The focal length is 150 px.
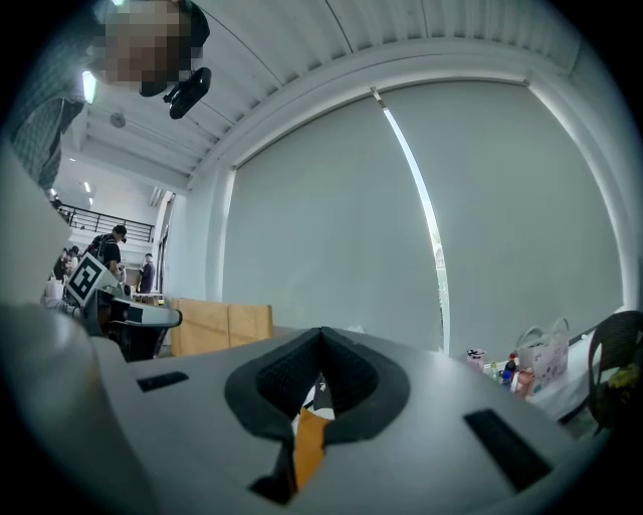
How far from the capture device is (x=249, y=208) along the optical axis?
131.6cm

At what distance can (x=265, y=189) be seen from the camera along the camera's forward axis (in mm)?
1253

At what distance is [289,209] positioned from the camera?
1.098m

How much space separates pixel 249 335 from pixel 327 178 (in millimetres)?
1137

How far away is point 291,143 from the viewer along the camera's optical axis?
1.197 m

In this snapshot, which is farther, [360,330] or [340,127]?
[340,127]

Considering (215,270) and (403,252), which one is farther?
(215,270)

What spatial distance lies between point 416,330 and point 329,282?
56.5cm

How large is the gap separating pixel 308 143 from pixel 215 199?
1106mm

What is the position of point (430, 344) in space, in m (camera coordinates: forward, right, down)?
(0.644, 0.598, 0.477)

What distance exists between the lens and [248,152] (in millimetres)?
1423

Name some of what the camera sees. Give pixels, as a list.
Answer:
- cushion (307, 445)

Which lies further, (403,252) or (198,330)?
(198,330)

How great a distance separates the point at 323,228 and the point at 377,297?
0.526m

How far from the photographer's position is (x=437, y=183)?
0.679 metres

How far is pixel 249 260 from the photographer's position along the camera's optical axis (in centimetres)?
121.9

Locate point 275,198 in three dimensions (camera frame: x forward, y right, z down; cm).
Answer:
(117.9, -35.9, -47.1)

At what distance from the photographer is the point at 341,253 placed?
2.944ft
